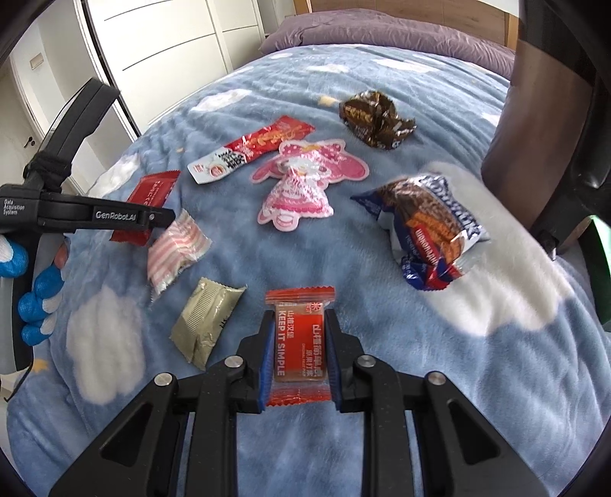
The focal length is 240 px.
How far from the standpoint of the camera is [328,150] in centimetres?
20.6

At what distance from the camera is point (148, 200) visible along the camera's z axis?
186 mm

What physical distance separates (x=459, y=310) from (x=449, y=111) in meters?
0.297

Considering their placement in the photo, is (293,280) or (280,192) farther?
(280,192)

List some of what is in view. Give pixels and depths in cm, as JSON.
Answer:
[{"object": "pink striped candy", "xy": [177, 244], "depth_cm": 16.4}, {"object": "small orange bar", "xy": [300, 337], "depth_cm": 10.3}]

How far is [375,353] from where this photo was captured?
11.3cm

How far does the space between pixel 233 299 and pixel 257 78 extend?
1.806ft

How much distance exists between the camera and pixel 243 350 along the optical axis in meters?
0.086

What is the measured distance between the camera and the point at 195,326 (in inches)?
5.05

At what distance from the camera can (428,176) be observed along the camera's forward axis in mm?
126

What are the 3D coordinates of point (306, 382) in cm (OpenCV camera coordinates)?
(0.3, 5.7, 9.5)

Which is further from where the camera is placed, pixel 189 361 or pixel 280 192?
pixel 280 192

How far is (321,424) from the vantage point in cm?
9.8

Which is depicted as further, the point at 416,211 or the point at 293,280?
the point at 293,280

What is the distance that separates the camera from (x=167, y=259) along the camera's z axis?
0.163 metres

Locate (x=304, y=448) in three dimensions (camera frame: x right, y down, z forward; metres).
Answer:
(0.003, 0.100, 0.092)

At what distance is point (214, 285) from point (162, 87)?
1120mm

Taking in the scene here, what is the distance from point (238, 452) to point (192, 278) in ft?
0.409
